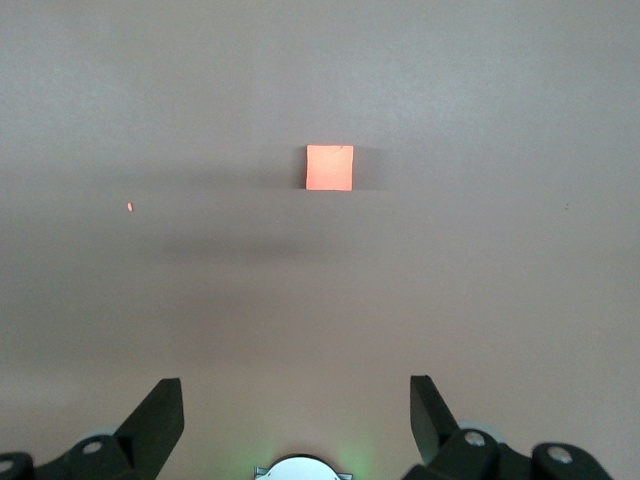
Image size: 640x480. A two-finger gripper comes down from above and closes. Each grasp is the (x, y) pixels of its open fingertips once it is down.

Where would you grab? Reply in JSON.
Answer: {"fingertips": [[301, 165], [358, 168]]}

